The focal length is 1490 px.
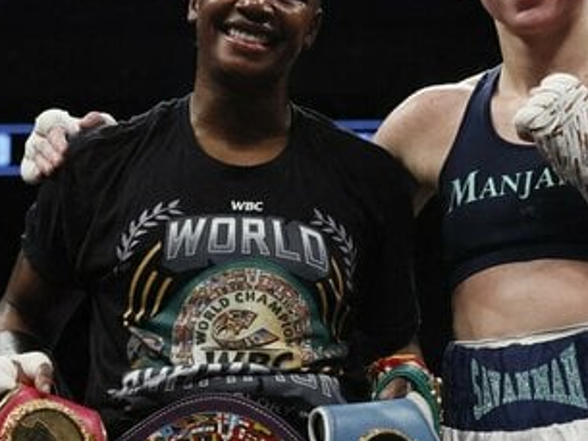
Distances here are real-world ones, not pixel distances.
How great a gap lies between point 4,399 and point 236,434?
230 millimetres

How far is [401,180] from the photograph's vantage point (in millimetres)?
1704

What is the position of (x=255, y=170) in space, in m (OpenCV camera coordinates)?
(-0.04, -0.05, 1.61)

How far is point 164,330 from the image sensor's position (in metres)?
1.54

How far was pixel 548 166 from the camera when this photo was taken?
1672mm

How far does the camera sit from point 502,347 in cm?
166

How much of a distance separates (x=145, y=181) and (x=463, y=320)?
0.41 meters

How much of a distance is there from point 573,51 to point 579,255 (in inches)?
10.6

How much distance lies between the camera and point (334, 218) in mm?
1594

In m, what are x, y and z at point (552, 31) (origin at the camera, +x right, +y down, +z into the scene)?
(0.31, -0.22, 1.76)

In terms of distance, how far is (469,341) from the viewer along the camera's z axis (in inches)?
67.5

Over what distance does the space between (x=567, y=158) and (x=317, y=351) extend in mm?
326

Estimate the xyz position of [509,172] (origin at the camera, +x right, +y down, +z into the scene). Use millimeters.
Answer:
(246, -55, 1695)

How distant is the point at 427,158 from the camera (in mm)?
1812

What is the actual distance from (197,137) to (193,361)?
0.88 ft

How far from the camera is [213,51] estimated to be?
1.61 m

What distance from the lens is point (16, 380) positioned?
1515mm

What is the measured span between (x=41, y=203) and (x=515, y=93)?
0.58 m
